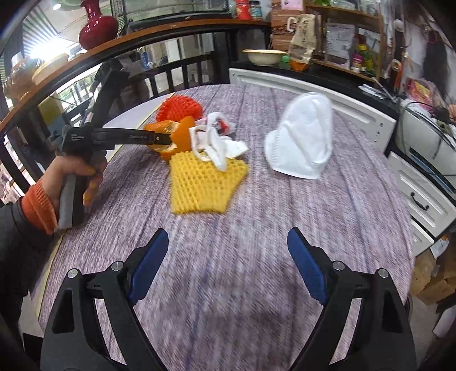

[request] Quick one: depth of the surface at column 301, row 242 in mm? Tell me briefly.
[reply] The depth is 94 millimeters.
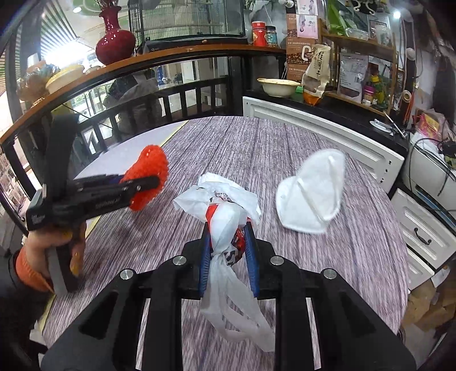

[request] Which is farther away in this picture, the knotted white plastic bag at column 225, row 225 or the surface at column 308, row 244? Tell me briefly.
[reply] The surface at column 308, row 244 is further away.
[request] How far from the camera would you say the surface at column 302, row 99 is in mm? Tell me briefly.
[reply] Looks like 649 millimeters.
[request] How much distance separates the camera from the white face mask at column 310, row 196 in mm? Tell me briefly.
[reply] Estimated at 204 millimeters.
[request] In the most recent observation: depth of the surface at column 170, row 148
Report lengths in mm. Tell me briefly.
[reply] 433 millimeters or so.
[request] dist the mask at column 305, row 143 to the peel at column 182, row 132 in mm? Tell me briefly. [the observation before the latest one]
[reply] I get 160 millimeters.
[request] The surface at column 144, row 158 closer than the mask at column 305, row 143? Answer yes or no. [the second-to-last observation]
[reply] No
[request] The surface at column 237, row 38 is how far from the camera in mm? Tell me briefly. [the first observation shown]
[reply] I'd estimate 1002 millimeters.
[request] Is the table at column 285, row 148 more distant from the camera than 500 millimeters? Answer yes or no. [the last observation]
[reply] No
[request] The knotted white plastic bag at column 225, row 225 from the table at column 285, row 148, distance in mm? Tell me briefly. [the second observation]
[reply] Roughly 335 millimeters.
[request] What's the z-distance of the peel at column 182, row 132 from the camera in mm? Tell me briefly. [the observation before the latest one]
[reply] Roughly 222 millimeters.
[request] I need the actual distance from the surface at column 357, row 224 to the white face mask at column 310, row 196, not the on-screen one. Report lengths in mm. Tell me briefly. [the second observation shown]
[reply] Estimated: 105 millimeters.
